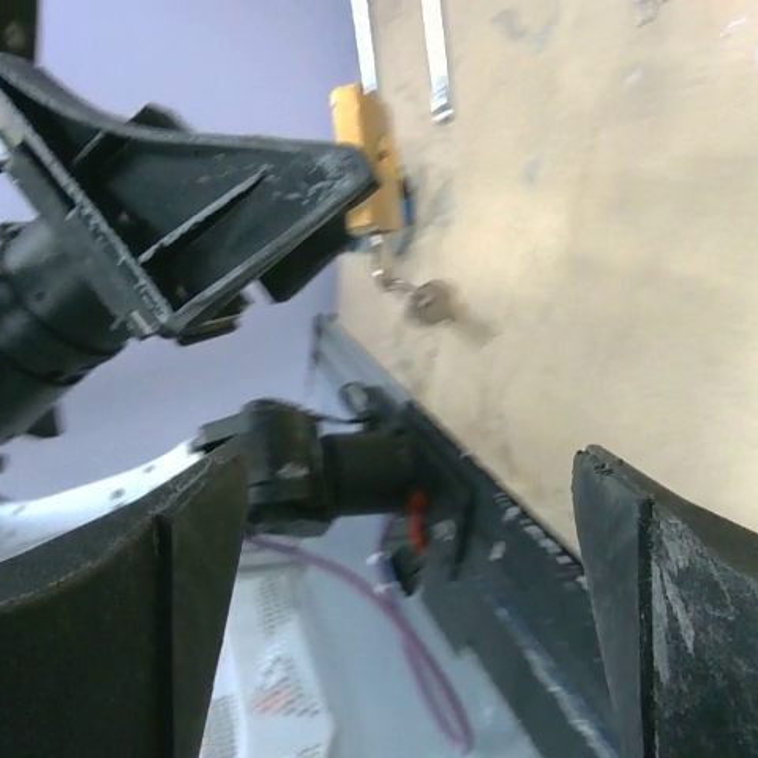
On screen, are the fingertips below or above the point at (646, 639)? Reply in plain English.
In the frame, the fingertips are above the point at (646, 639).

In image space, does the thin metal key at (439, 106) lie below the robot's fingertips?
No.

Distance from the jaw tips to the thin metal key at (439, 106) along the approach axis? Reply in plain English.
The axial distance from the jaws to the thin metal key at (439, 106) is 15 inches.

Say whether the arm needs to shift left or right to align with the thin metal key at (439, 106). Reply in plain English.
To line up with the thin metal key at (439, 106), the gripper must shift right.

